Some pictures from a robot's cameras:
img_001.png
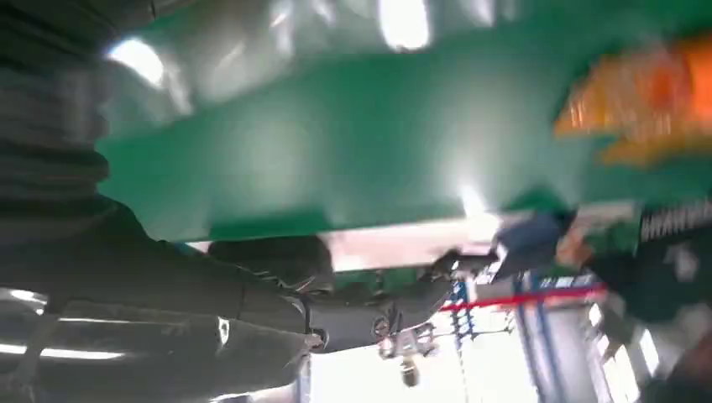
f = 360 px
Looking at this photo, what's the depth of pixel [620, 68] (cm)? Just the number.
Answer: 31.6
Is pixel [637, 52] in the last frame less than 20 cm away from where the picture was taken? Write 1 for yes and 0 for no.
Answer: 0
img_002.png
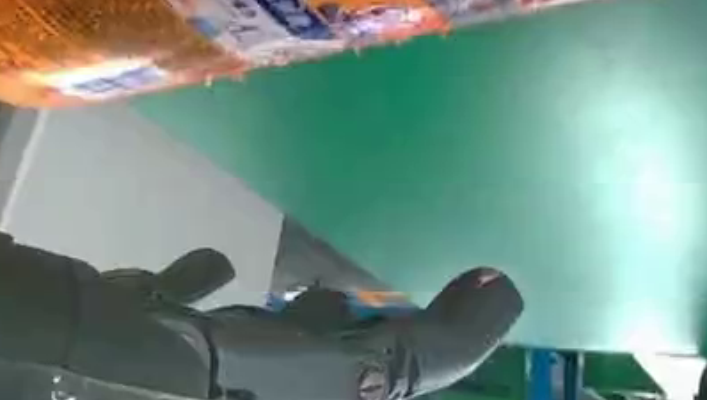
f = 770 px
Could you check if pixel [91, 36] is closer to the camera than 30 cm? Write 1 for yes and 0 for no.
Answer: 1
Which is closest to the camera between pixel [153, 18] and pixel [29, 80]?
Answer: pixel [153, 18]
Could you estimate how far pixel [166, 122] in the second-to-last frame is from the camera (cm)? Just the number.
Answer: 31.2
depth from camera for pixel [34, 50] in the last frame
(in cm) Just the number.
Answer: 15.8
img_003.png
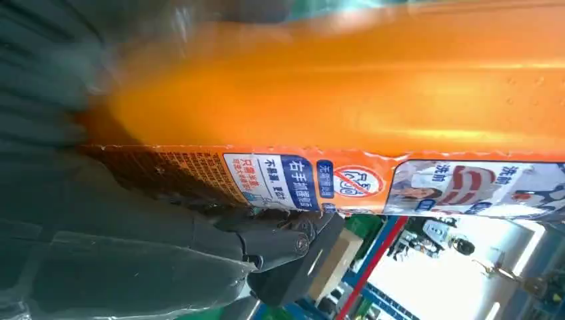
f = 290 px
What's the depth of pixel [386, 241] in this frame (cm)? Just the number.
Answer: 179.4
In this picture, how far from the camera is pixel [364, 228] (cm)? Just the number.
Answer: 195.0
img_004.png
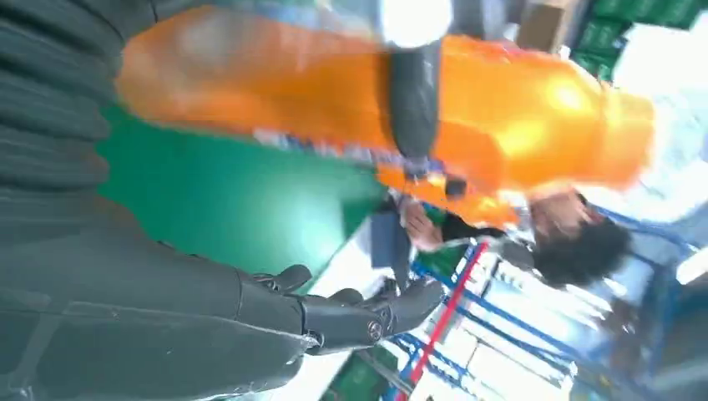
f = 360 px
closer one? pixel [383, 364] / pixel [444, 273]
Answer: pixel [383, 364]
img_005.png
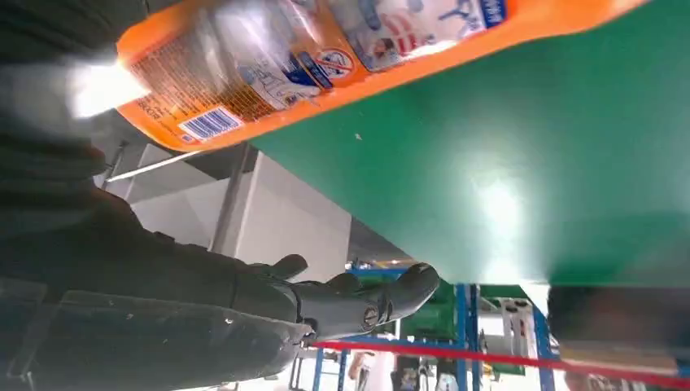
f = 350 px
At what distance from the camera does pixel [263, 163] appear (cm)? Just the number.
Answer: 119.6
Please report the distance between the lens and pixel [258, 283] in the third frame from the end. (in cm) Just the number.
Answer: 64.7
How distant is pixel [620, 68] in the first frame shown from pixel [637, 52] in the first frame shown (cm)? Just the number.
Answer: 1.7
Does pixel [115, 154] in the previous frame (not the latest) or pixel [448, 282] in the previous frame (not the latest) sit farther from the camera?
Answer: pixel [448, 282] in the previous frame (not the latest)
